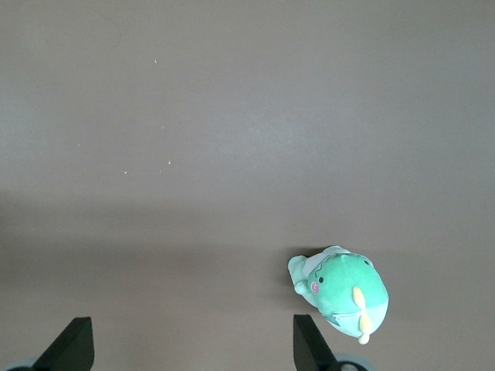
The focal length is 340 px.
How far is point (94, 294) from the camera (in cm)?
64.2
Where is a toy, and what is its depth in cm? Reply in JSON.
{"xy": [338, 280], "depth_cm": 45.2}
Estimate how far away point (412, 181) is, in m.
0.601
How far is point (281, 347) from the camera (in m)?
0.641
